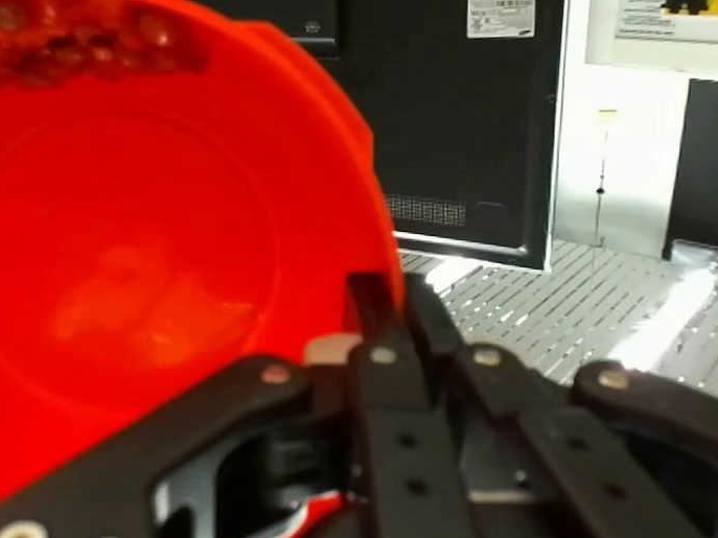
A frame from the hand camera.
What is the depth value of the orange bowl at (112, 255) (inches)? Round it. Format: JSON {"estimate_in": 8}
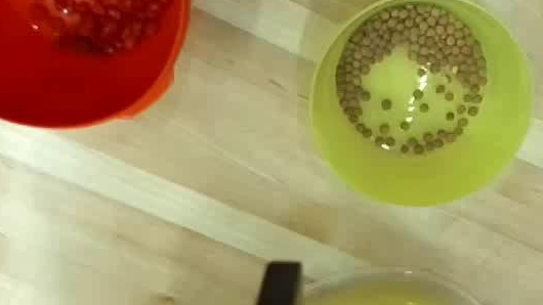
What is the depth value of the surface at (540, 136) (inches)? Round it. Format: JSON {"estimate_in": 17}
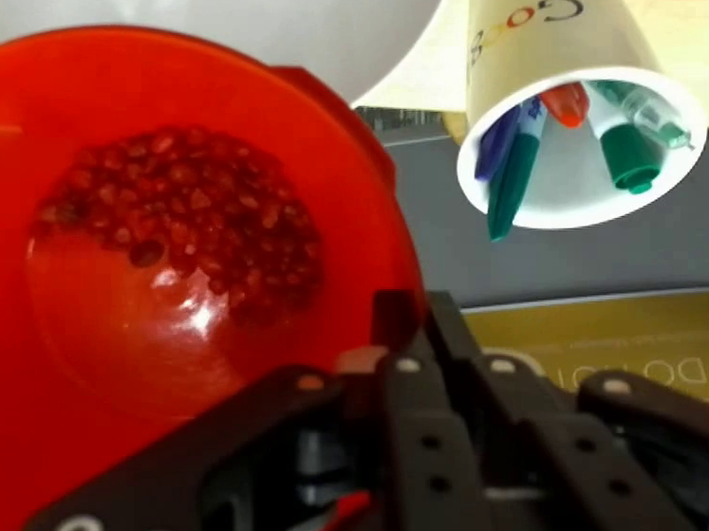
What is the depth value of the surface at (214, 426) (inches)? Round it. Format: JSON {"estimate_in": 4}
